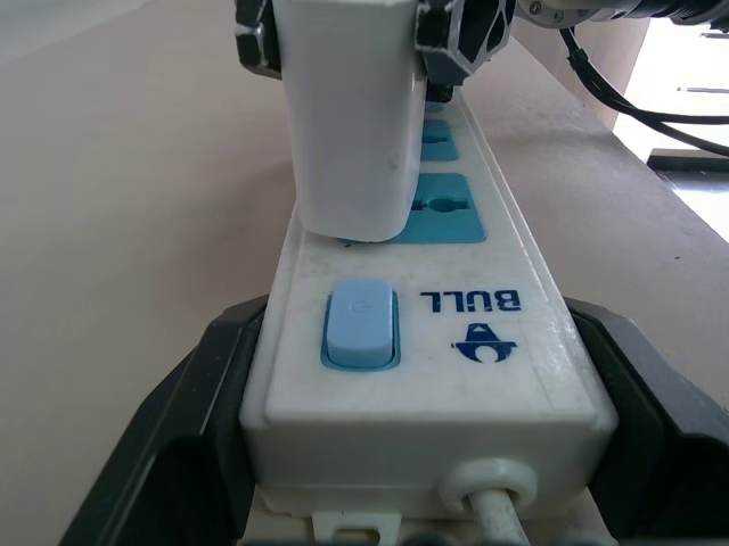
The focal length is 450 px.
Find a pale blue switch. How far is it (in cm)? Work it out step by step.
Location: (360, 327)
Endpoints: (327, 324), (393, 324)
Size in pixels = 393 − 327 = 66 px
Real size ≈ 1.1 cm
Distance from the camera = focal length × real size ÷ size in pixels = 450 × 1.1 ÷ 66 = 7.5 cm
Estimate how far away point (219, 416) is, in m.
0.062
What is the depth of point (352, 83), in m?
0.072
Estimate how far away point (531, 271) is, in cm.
8.9
